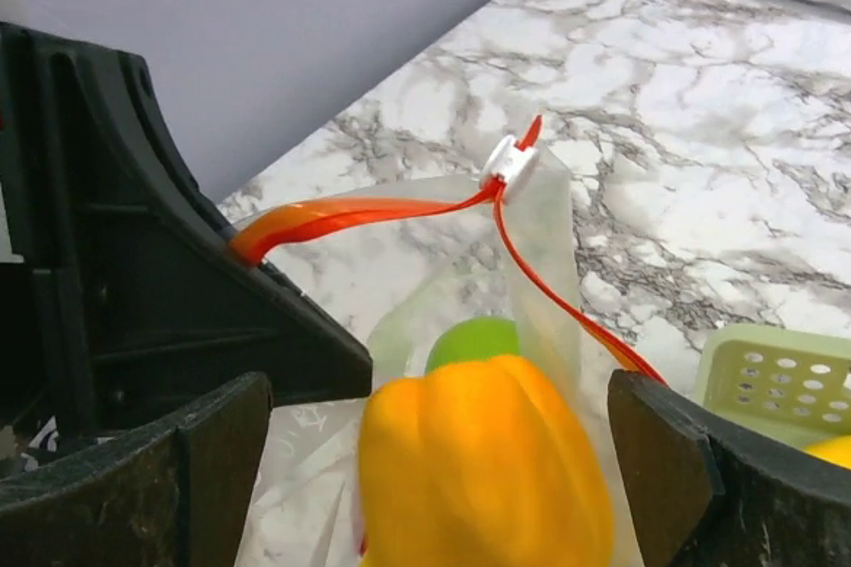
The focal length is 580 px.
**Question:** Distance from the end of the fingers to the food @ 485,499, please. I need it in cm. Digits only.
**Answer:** 5.9

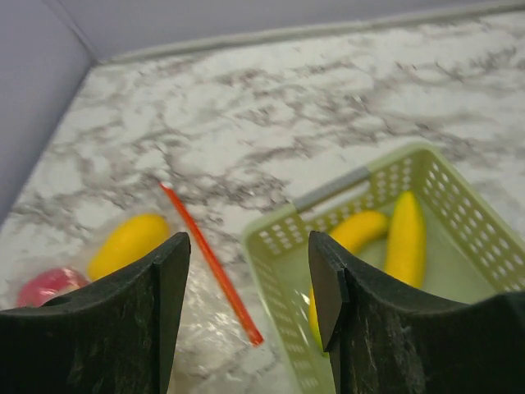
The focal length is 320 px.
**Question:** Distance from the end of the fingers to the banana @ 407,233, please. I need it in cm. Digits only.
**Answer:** 22.3

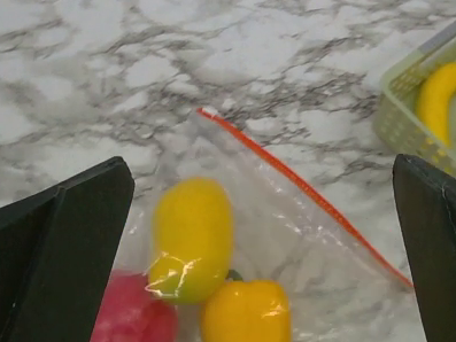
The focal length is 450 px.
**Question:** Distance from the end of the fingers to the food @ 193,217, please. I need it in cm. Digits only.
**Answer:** 22.3

